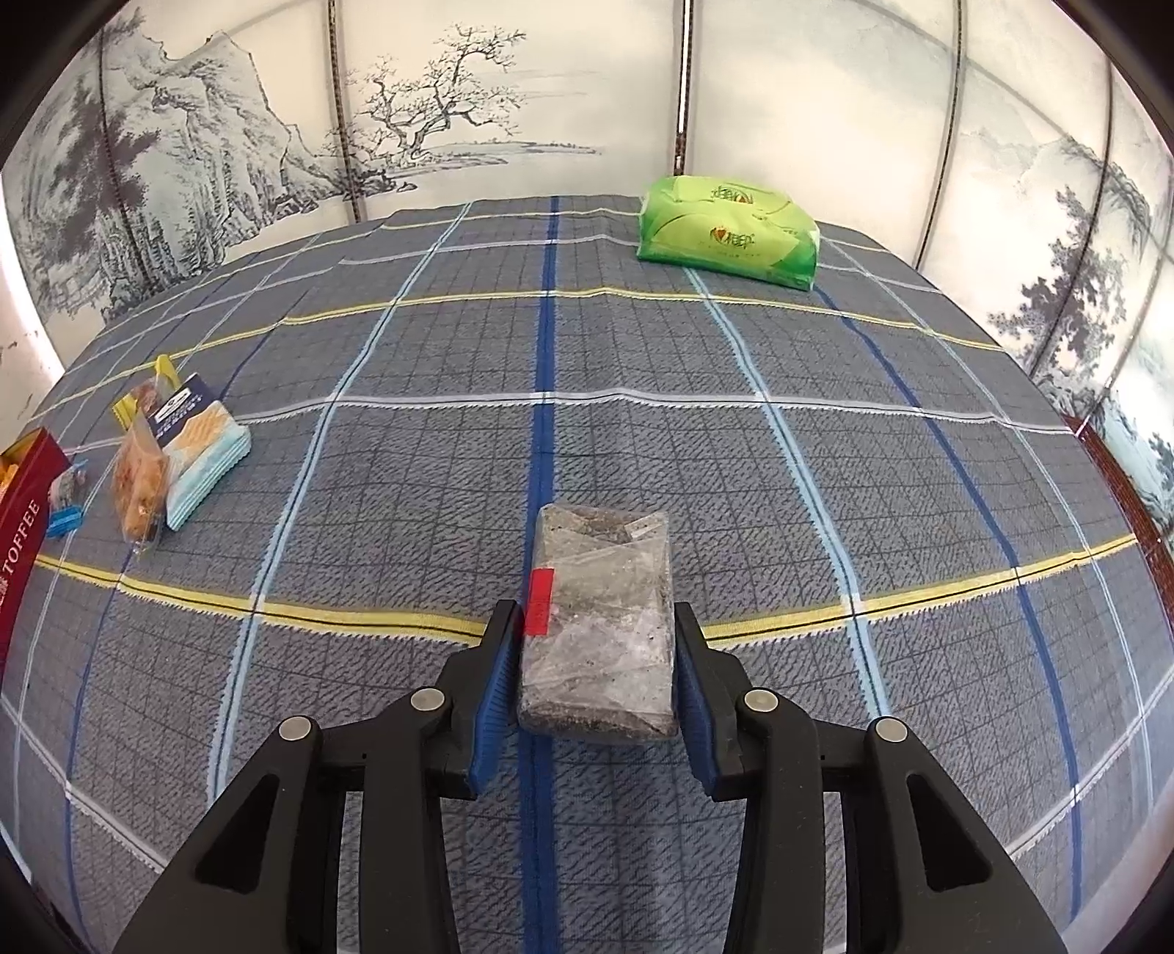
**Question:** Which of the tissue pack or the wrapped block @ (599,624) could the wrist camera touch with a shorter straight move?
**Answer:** the wrapped block

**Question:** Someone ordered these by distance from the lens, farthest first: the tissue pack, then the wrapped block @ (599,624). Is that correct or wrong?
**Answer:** correct

